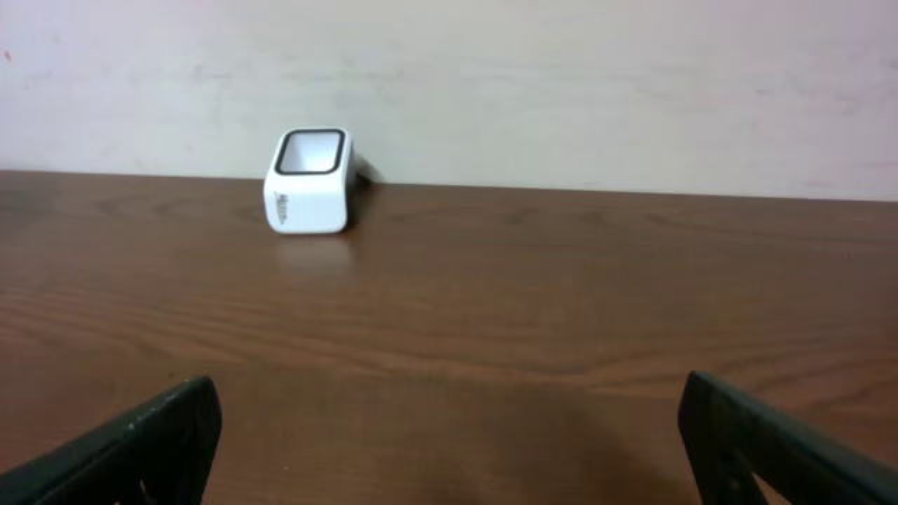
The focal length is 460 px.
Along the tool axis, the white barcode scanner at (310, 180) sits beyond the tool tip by 39.2 centimetres.
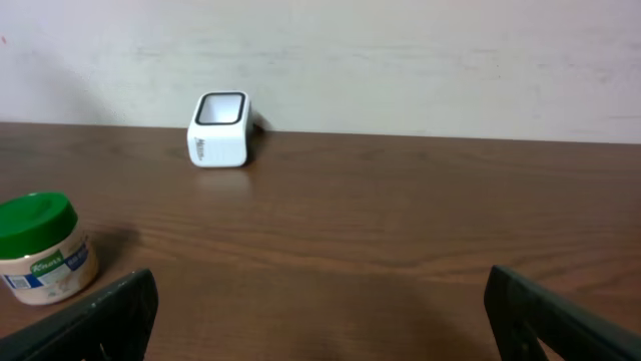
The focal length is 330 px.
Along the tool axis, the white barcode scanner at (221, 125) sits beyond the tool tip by 39.7 centimetres.
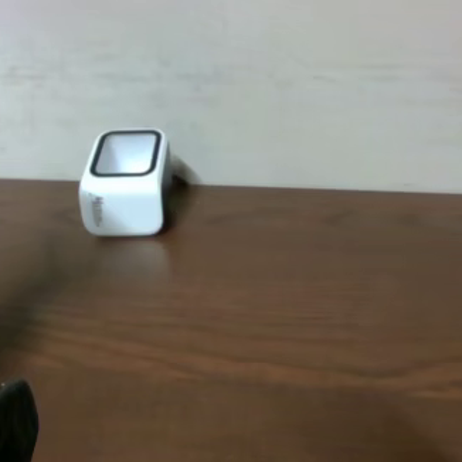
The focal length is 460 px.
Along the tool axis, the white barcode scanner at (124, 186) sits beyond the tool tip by 38.9 centimetres.
